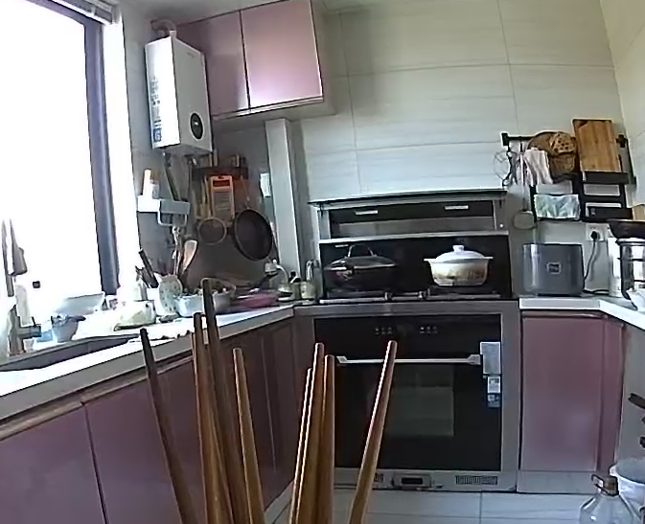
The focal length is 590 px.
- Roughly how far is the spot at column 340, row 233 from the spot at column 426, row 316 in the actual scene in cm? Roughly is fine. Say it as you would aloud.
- Seventy-four centimetres.
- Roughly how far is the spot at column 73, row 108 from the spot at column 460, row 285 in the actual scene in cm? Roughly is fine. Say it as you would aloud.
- One hundred seventy-four centimetres.
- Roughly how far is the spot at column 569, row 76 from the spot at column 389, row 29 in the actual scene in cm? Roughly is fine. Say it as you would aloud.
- Ninety centimetres.
